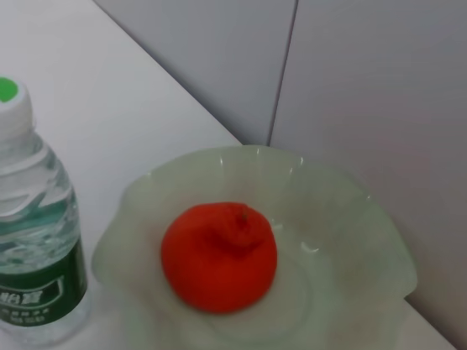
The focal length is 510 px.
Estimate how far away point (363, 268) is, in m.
0.39
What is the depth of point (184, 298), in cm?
35.8
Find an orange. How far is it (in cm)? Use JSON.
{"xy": [220, 256], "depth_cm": 34.6}
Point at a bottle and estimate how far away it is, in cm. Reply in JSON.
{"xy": [34, 243], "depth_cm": 26.5}
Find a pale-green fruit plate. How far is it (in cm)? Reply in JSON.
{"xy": [353, 253], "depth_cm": 40.0}
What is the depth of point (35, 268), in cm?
27.5
